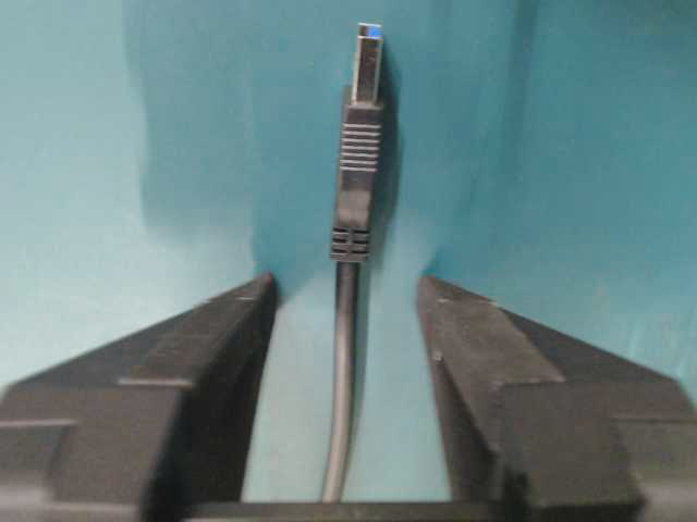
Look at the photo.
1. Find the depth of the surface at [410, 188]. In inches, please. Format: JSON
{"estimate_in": 5.9}
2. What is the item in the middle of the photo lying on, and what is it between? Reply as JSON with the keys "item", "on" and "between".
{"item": "dark cable with a metal-tipped plug", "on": "blue-green surface", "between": "two dark gripper fingers"}
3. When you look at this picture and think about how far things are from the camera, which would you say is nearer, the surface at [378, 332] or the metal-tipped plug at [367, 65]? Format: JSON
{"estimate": "metal-tipped plug at [367, 65]"}
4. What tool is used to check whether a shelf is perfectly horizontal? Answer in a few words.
A spirit level
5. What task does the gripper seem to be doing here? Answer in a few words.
Lining up to grasp a cable
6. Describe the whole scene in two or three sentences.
A dark cable ending in a plug with a shiny metal tip lies on a plain blue-green surface. Two dark gripper fingers reach in from the bottom corners, open on either side of the cable. Soft shadows fall across parts of the surface.
